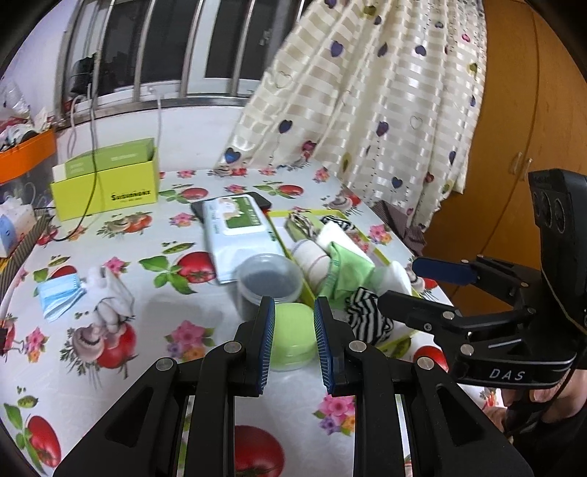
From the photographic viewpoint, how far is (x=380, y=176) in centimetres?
82.7

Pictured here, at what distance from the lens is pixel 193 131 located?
520 millimetres

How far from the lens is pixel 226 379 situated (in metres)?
0.062

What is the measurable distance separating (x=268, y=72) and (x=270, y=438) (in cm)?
72.0

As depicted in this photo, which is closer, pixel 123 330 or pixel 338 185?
pixel 123 330

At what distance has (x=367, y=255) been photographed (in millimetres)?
351

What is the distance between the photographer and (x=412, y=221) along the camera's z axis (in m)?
0.949

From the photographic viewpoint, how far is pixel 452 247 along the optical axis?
0.858 metres

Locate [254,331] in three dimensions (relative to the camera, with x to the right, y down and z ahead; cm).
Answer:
(-1.6, 3.6, 9.0)

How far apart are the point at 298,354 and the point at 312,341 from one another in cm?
1.8

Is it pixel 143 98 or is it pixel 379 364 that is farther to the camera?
pixel 143 98

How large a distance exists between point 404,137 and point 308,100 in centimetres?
42.0

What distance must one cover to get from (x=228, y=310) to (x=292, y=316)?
9.9cm

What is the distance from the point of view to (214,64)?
0.475m

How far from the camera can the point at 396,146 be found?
0.733m

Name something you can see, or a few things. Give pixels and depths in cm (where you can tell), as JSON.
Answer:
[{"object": "clear lidded jar", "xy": [270, 281]}, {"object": "blue face mask", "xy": [59, 295]}, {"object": "fruit-print tablecloth", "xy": [154, 323], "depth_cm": 21.6}, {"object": "white sock", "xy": [112, 294], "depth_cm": 18.6}, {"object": "lime-green round case", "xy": [292, 338], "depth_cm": 17.9}]

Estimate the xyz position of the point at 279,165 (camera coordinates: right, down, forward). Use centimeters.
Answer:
(-3.8, -25.4, 67.9)
